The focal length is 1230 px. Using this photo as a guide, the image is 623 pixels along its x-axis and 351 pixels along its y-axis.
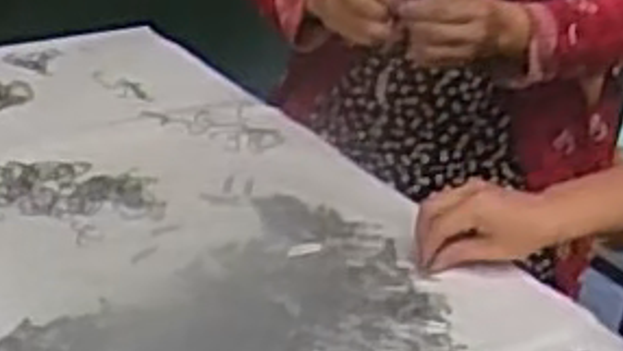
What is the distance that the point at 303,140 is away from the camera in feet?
4.239

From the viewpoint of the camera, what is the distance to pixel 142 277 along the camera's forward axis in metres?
0.991

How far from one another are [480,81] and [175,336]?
598 millimetres

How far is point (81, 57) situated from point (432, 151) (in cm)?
41.0

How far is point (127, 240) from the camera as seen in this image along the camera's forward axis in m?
1.048

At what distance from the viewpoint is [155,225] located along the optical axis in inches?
42.52

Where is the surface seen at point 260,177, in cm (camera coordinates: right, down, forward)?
(-4.9, 0.2, 118.9)

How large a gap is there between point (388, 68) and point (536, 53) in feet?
0.561

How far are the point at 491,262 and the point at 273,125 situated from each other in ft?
1.078

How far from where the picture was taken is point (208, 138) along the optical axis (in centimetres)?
125.4

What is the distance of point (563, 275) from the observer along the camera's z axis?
4.795 ft

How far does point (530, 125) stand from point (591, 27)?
0.131m

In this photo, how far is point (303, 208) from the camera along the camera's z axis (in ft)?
3.660

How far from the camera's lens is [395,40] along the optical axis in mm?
1243

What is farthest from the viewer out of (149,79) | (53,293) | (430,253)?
(149,79)

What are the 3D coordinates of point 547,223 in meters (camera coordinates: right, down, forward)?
(0.196, 0.040, 1.055)

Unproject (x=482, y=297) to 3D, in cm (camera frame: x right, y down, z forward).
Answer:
(14.1, 10.1, 104.2)

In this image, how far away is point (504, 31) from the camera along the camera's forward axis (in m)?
1.266

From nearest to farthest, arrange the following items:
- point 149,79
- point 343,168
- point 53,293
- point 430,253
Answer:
point 53,293 → point 430,253 → point 343,168 → point 149,79

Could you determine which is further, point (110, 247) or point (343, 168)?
point (343, 168)

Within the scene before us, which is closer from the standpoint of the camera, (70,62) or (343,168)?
(343,168)

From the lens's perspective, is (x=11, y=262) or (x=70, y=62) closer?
(x=11, y=262)

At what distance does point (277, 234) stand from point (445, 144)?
39.7 centimetres
